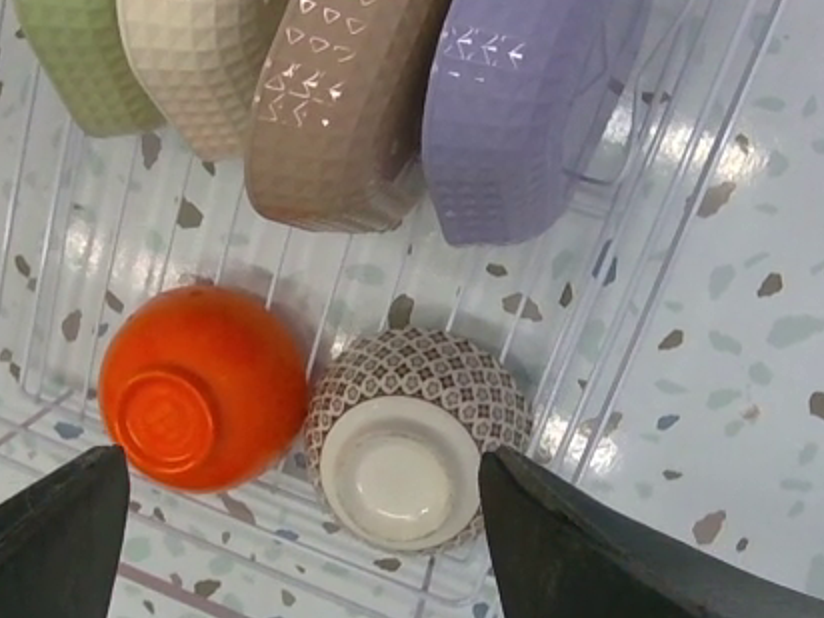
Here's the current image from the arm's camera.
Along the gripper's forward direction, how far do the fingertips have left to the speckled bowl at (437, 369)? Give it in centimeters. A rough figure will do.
14 centimeters

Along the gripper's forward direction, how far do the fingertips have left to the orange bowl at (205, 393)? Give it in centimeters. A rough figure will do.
14 centimeters

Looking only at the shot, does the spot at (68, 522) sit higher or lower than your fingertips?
lower

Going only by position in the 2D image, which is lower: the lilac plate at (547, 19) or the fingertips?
the fingertips

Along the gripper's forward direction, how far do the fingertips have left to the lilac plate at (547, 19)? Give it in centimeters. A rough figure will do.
14 centimeters

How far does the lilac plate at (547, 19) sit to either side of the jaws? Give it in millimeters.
right: 71 millimeters

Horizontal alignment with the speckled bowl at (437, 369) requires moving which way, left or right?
right

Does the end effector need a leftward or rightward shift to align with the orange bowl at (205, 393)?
left

